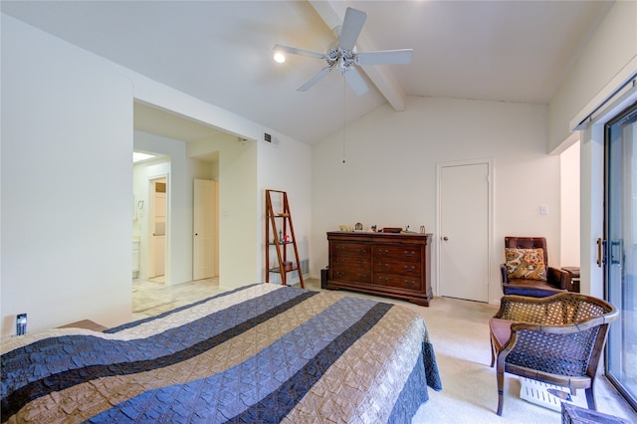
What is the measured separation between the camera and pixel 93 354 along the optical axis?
112cm

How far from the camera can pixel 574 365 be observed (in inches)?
60.7

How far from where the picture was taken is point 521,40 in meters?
2.35

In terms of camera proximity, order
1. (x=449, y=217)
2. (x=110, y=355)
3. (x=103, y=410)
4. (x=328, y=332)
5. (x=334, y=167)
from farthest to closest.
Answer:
(x=334, y=167)
(x=449, y=217)
(x=328, y=332)
(x=110, y=355)
(x=103, y=410)

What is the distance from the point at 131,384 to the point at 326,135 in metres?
4.76

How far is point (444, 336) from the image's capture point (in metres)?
2.72

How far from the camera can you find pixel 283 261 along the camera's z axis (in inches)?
173

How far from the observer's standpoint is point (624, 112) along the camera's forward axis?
5.92 ft

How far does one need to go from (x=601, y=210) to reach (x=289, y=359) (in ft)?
8.52

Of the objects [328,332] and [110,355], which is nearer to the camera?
[110,355]

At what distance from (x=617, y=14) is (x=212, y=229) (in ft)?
19.1

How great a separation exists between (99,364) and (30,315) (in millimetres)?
1584

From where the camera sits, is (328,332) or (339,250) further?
(339,250)

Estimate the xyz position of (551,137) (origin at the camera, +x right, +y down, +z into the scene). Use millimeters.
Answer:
(2820, -896, 3213)

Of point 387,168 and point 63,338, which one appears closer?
point 63,338

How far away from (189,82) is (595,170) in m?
3.87

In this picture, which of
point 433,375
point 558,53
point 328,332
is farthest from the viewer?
point 558,53

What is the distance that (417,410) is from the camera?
1.62m

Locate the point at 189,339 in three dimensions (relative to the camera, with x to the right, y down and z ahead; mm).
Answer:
(-684, 679, 1412)

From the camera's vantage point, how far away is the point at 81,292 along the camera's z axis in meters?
2.25

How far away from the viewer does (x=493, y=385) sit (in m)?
1.96

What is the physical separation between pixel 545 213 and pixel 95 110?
5091 mm

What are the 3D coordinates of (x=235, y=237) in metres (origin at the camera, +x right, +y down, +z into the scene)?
(-1.37, 0.42, 4.39)
